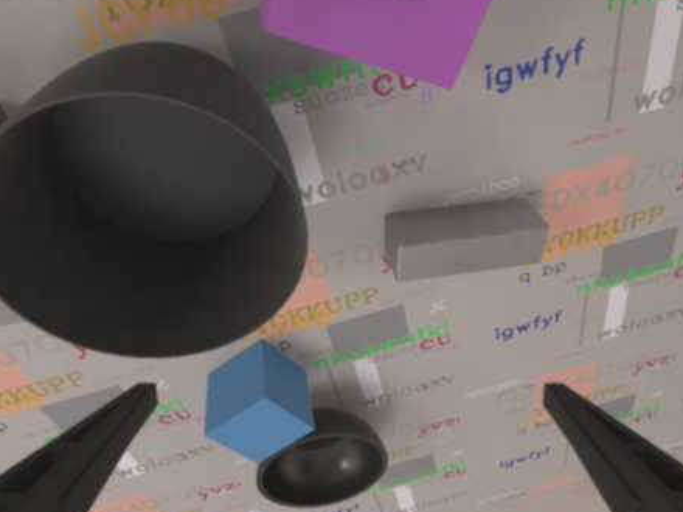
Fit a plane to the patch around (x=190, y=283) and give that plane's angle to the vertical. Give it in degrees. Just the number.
4

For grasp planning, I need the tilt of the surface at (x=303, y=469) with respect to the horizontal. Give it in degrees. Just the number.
52

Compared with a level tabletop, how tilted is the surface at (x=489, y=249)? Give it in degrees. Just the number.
0

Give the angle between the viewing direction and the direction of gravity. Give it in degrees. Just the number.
38

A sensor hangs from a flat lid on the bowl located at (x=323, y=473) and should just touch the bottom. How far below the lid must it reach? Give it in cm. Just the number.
3.2

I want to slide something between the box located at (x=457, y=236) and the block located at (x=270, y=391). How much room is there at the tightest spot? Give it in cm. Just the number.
9.2

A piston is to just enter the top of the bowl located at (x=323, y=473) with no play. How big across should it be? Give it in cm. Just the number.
8.1

